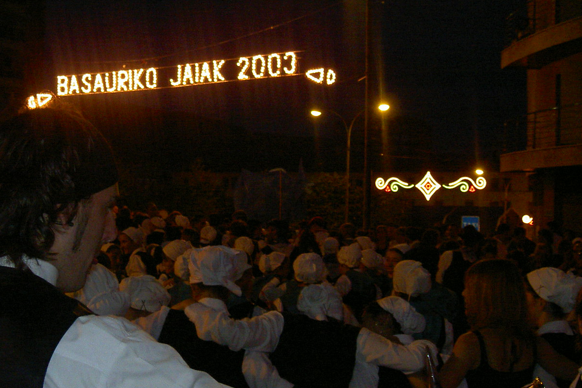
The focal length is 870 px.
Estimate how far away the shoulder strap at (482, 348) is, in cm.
285.0
